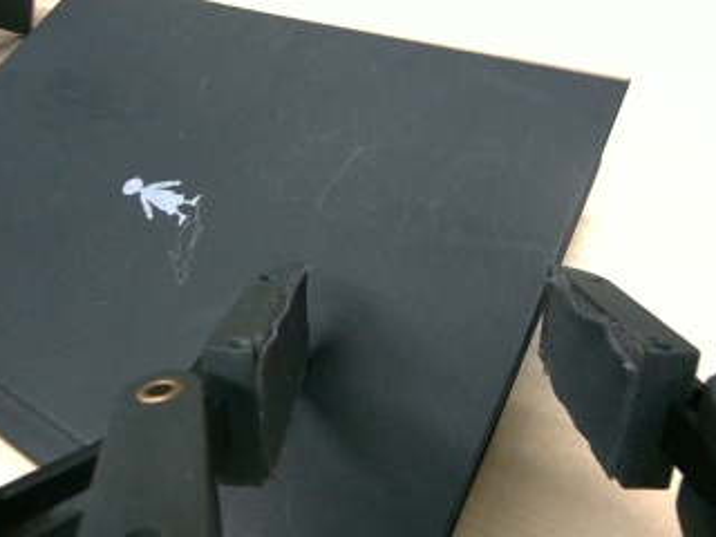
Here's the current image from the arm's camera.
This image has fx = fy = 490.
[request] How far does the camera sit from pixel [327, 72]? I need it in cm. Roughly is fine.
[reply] Close to 16 cm.
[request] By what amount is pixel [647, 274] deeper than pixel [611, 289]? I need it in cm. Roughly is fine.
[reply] Estimated 5 cm.
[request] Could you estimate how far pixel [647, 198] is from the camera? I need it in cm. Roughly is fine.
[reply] Estimated at 14 cm.
